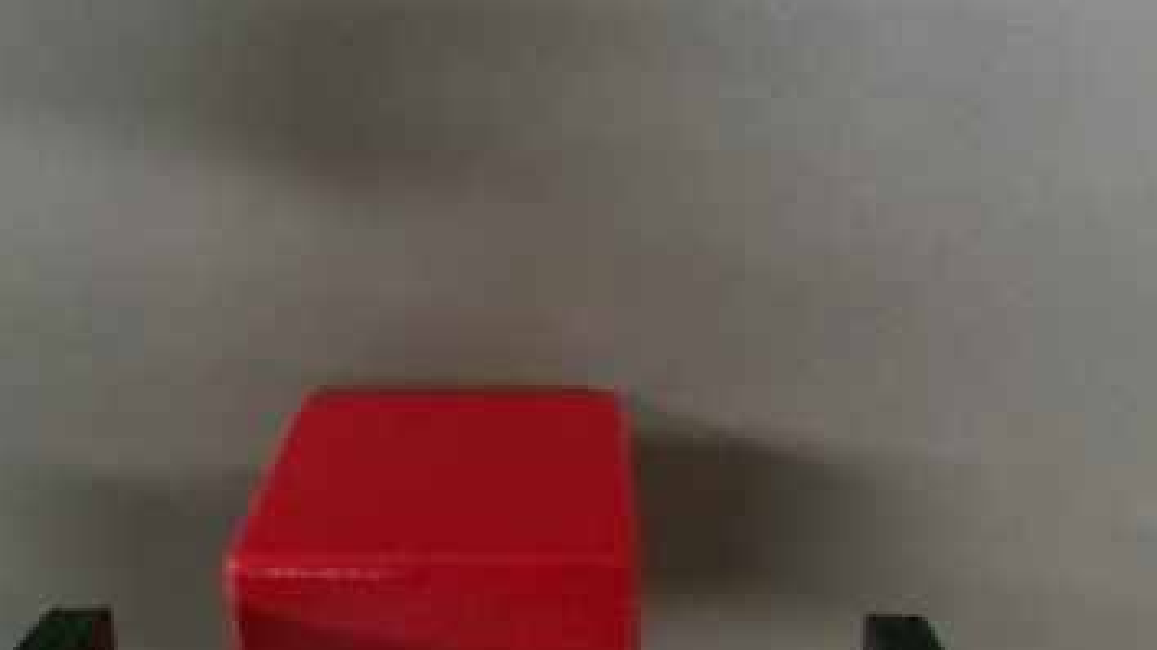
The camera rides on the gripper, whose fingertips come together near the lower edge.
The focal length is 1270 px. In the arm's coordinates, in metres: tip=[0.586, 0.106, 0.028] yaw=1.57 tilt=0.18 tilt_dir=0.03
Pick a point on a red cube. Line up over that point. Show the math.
Red cube: at (436, 645)
Where the gripper would land: (492, 642)
Error right in the image ≈ -0.005 m
Error up in the image ≈ 0.011 m
Image right, in the arm's axes = (cos(yaw), sin(yaw)) = (cos(1.57), sin(1.57)) = (0.001, 1.000)
Image up, in the arm's axes = (-sin(yaw), cos(yaw)) = (-1.000, 0.001)
Move = error right × image right + error up × image up = -0.005 × (0.001, 1.000) + 0.011 × (-1.000, 0.001) = (-0.011, -0.005) m
New position = tip + move = (0.586, 0.106) + (-0.011, -0.005) = (0.575, 0.101) m
Distance to move = √((-0.011)² + (-0.005)²) = 0.012 m
Lined up to begin with (within 0.02 m)? 0.012 < 0.02, so yes
